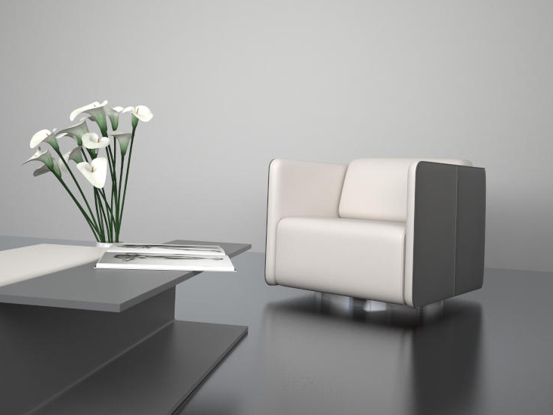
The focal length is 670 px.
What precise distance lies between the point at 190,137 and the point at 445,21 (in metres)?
2.11

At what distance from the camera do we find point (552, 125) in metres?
4.71

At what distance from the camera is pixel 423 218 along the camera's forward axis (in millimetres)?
2827

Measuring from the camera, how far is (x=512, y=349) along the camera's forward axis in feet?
7.89

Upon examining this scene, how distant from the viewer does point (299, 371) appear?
78.5 inches

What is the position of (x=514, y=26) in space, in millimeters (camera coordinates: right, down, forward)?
(1699, -1294, 4728)

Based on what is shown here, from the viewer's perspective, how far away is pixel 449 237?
10.1ft

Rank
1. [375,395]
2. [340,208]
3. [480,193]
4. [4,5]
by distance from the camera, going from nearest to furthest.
[375,395] < [480,193] < [340,208] < [4,5]

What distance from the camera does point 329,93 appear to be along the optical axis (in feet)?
16.4

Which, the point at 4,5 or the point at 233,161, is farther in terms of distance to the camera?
the point at 4,5

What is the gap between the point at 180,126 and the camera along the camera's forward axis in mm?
5218

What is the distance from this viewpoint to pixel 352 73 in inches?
195

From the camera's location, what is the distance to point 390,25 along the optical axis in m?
4.89

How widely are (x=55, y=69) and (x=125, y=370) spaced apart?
4.16 meters

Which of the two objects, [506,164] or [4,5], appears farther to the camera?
[4,5]

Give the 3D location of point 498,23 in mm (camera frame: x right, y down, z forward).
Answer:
(1595, -1323, 4748)

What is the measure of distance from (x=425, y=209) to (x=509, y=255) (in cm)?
222

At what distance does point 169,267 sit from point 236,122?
353 centimetres

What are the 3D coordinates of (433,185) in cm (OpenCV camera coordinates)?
(67, -10, 290)

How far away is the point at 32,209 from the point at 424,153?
10.5 ft

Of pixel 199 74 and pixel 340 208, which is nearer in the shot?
pixel 340 208

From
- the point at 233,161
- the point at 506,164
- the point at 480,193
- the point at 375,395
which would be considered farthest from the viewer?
the point at 233,161

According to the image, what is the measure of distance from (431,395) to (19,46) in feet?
15.9
